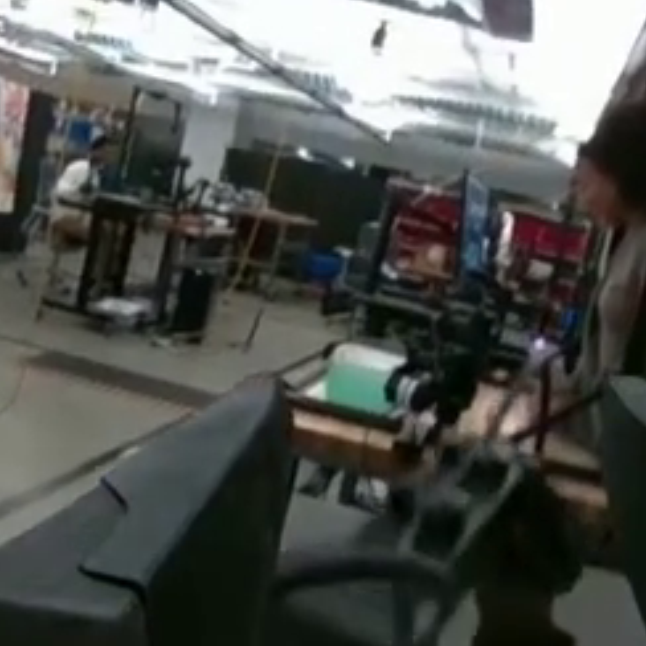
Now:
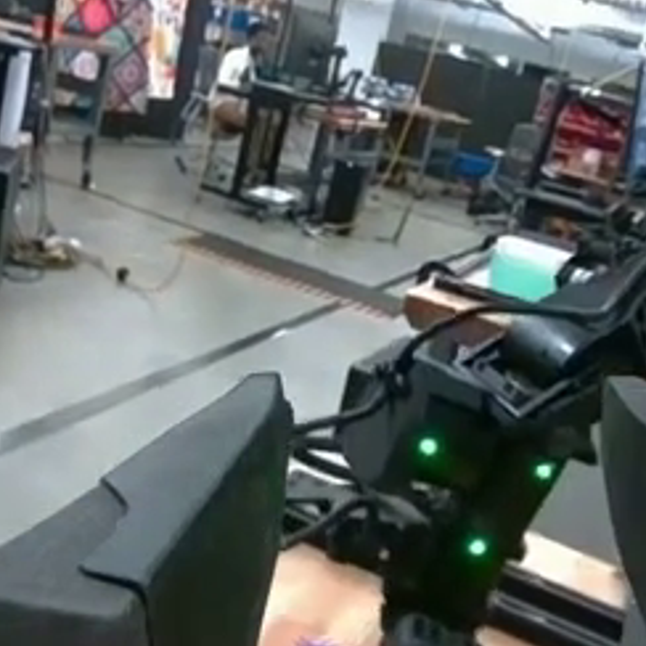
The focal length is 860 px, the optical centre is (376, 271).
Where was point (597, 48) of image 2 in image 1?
[436, 149]
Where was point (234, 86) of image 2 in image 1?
[76, 199]
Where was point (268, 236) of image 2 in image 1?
[116, 350]
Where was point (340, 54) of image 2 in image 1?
[184, 164]
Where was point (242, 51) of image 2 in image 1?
[83, 163]
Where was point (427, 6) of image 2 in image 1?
[271, 112]
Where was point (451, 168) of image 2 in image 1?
[302, 269]
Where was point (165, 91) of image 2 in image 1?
[4, 204]
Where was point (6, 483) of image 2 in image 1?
out of view
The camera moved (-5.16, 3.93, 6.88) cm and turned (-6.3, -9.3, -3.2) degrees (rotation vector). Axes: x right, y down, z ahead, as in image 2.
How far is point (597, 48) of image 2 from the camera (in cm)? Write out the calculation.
Match in image 1: (436, 149)
Lens distortion: small
Corrected for the turn = (436, 149) rotated by (6.3, 9.3, 3.2) degrees = (592, 54)
Shift in y = 54 - 48 = 6 px, too small to triangulate
Depth by eye ≈ 545.3 cm
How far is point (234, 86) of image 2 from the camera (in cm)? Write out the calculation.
Match in image 1: (76, 199)
Lens distortion: small
Corrected for the turn = (76, 199) rotated by (6.3, 9.3, 3.2) degrees = (229, 95)
Shift in y = 95 - 86 = 9 px, too small to triangulate
Depth by eye ≈ 599.5 cm
